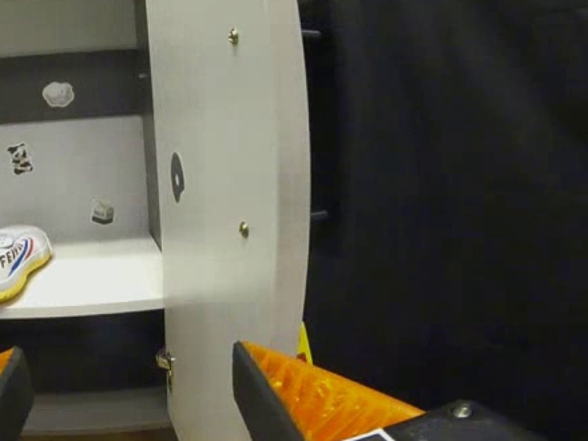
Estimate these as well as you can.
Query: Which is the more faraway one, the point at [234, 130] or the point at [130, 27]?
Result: the point at [130, 27]
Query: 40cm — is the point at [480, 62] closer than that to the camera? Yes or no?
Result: no
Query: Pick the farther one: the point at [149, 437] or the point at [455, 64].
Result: the point at [455, 64]
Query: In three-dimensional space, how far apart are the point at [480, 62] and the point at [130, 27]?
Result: 72.3cm
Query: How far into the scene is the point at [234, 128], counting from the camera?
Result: 20.1cm
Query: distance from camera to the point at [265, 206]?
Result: 18.2cm
